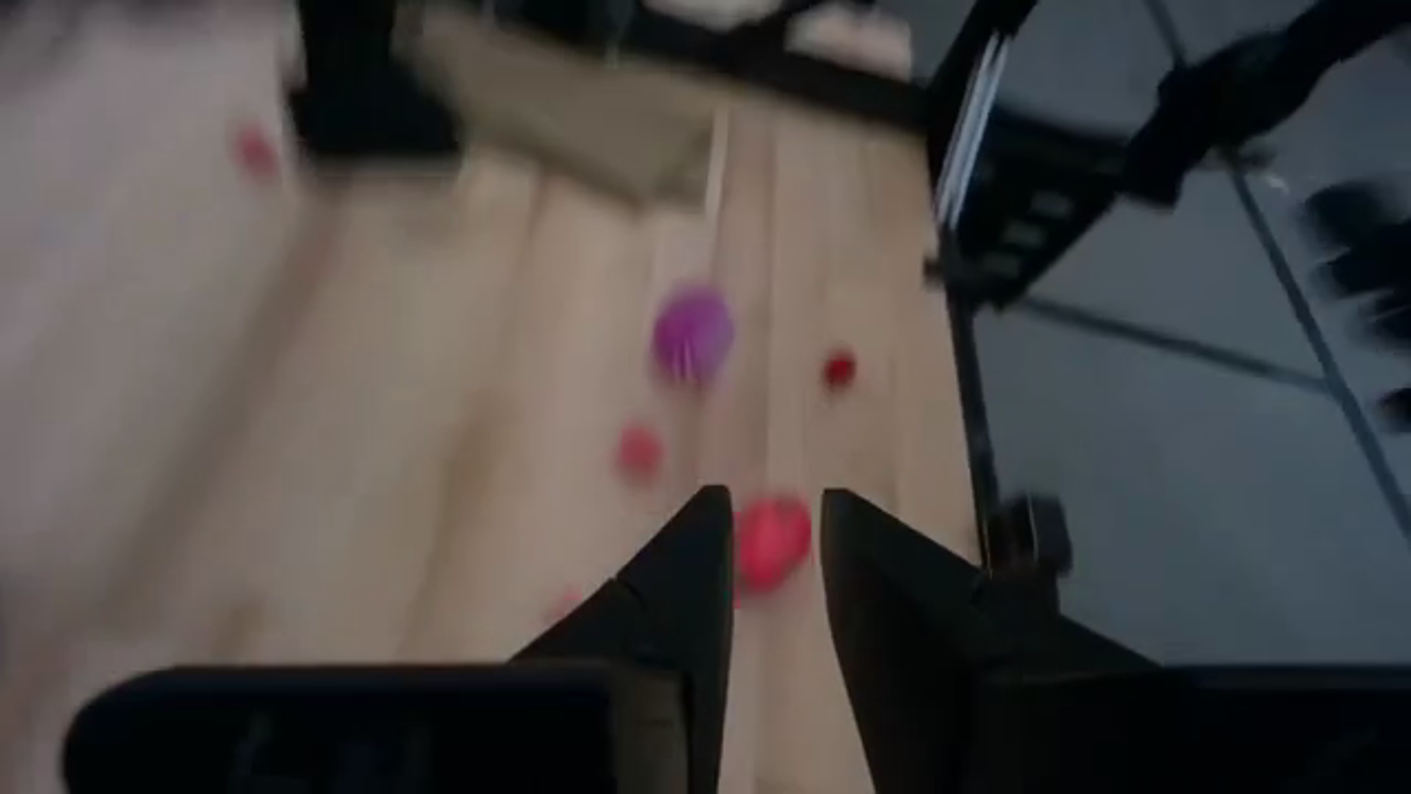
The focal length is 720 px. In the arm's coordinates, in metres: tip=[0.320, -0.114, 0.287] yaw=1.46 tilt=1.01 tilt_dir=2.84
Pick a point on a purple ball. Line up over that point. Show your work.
Purple ball: pixel (695, 331)
Where the gripper would land: below the picture
Gap right in the picture ≈ 0.049 m
Gap up in the picture ≈ 0.254 m
Picture right, in the arm's axes = (cos(yaw), sin(yaw)) = (cos(1.46), sin(1.46)) = (0.111, 0.994)
Picture up, in the arm's axes = (-sin(yaw), cos(yaw)) = (-0.994, 0.111)
Move = gap right × picture right + gap up × picture up = 0.049 × (0.111, 0.994) + 0.254 × (-0.994, 0.111) = (-0.247, 0.077) m
Goal = tip + move = (0.320, -0.114) + (-0.247, 0.077) = (0.073, -0.037) m
Distance to move = √((-0.247)² + 0.077²) = 0.259 m
Lined up already (within 0.02 m)? 0.259 ≥ 0.02, so no
